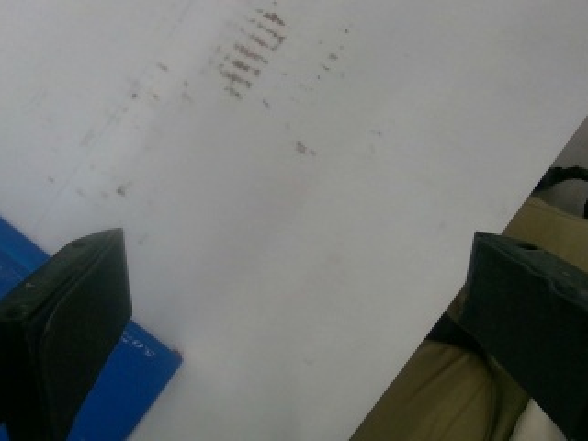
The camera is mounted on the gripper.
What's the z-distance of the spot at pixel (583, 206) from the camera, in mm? 957 millimetres
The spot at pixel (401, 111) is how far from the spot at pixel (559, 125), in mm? 120 millimetres
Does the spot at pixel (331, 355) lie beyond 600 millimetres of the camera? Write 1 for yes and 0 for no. 0
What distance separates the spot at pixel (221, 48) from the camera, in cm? 30.8 centimetres
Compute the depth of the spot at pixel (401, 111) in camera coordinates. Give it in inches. 12.5 inches
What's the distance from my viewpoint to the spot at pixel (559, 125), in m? 0.323 metres
